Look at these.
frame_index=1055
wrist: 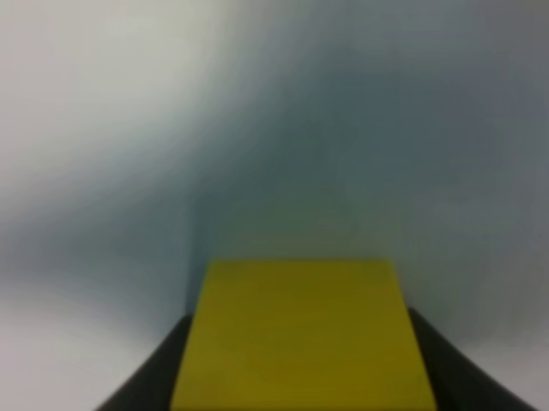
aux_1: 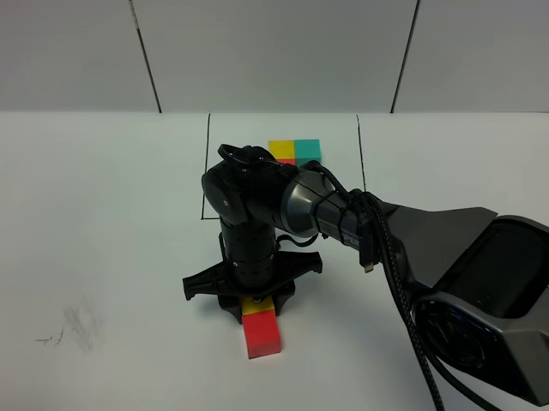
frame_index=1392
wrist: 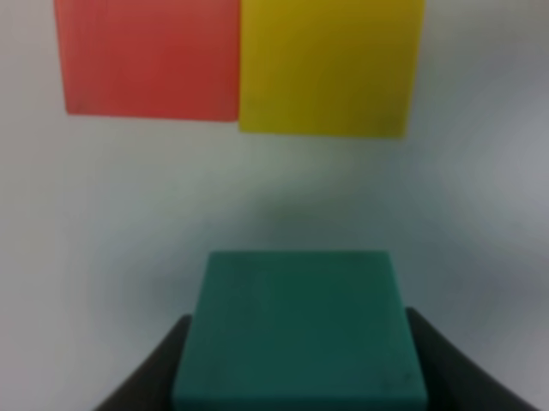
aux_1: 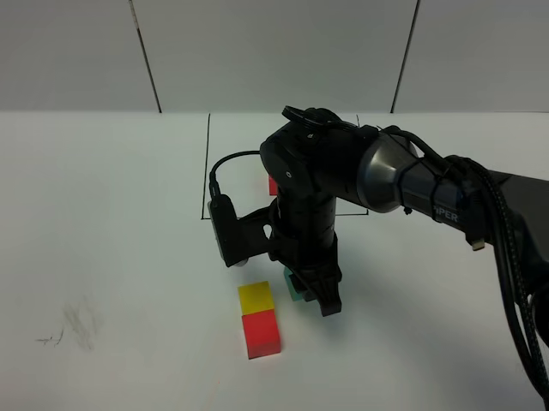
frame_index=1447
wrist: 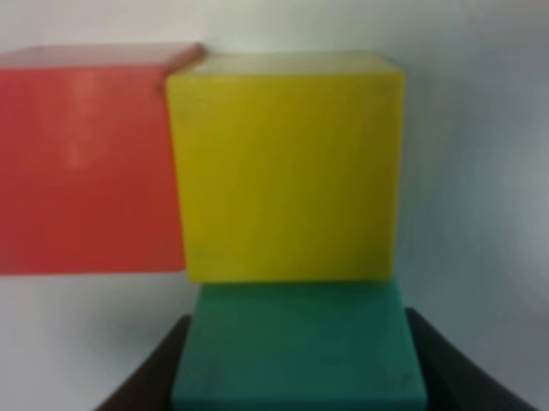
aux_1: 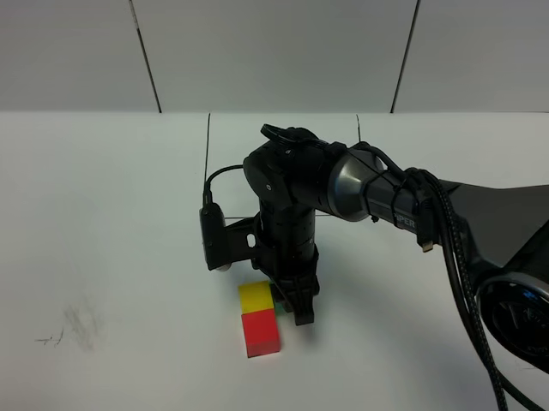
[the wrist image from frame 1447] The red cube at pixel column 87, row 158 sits 9.8 cm from the camera.
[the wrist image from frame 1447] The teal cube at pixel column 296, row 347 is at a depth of 10.0 cm.
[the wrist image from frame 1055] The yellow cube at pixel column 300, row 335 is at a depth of 9.2 cm.
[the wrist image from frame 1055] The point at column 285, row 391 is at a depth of 8.2 cm.
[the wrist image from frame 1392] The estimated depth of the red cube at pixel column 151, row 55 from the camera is 12.3 cm.
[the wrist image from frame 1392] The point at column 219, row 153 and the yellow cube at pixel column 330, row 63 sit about 5.9 cm from each other.
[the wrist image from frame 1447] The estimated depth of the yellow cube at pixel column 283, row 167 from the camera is 9.7 cm.
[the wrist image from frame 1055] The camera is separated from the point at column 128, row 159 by 10.6 cm.
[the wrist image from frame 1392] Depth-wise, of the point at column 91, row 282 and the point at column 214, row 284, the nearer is the point at column 214, row 284.
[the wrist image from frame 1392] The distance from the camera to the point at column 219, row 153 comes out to 17.0 cm.
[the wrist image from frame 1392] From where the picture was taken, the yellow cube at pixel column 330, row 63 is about 12.3 cm away.
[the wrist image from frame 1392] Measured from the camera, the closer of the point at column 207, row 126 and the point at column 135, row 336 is the point at column 207, row 126.
